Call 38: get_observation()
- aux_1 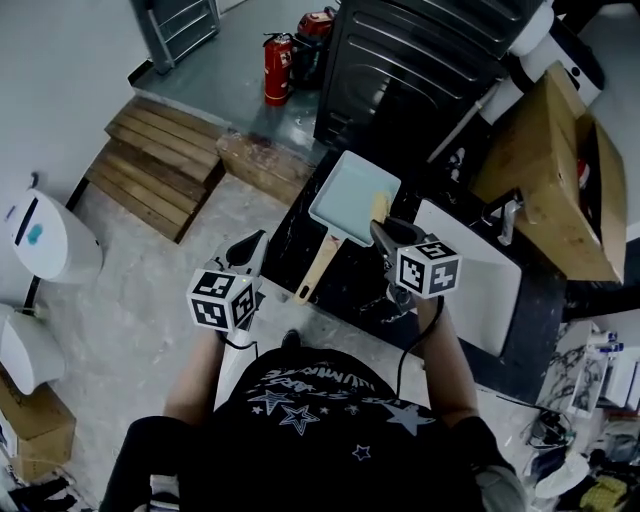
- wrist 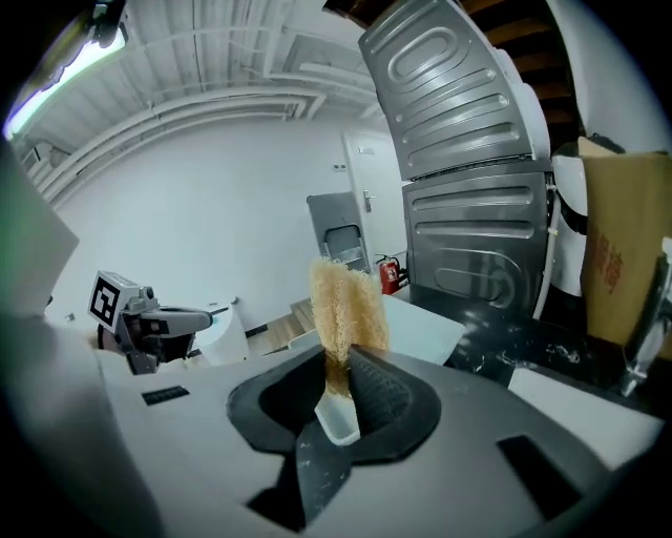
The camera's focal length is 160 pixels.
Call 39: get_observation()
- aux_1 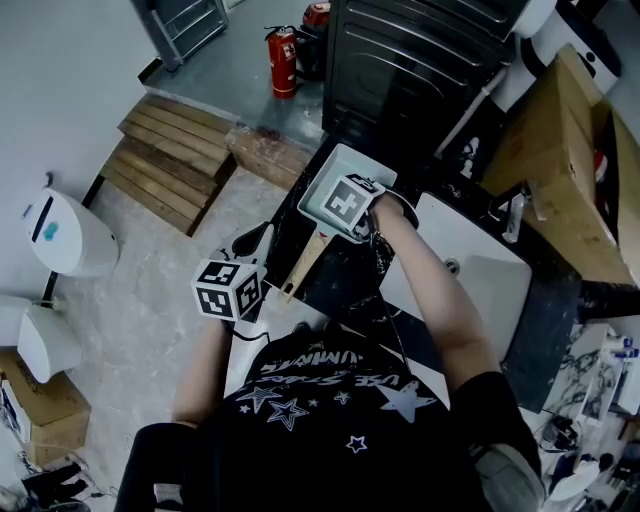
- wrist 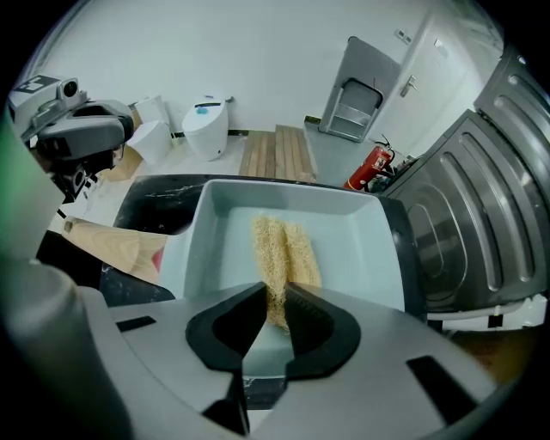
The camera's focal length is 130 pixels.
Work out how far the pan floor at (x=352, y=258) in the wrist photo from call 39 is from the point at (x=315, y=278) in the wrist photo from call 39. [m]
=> About 0.06 metres.
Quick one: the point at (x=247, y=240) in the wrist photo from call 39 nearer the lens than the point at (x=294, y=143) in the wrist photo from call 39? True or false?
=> True.
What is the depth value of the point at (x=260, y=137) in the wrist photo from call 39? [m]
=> About 1.50 metres.
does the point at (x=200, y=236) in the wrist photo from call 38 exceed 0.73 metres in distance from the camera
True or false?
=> True.
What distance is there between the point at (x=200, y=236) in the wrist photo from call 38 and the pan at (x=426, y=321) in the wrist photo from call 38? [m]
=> About 2.04 metres.
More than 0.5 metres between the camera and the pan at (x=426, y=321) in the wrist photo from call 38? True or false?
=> False.
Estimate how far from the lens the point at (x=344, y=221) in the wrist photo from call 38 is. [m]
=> About 1.93 metres.
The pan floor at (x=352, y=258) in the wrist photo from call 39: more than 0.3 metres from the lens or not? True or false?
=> False.
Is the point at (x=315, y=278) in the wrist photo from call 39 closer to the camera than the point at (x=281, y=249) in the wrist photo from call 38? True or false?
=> True.
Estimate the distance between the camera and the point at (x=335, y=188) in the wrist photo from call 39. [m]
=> About 0.19 metres.
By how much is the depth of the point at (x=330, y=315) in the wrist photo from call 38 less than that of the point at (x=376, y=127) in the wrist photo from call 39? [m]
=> 1.26 metres.
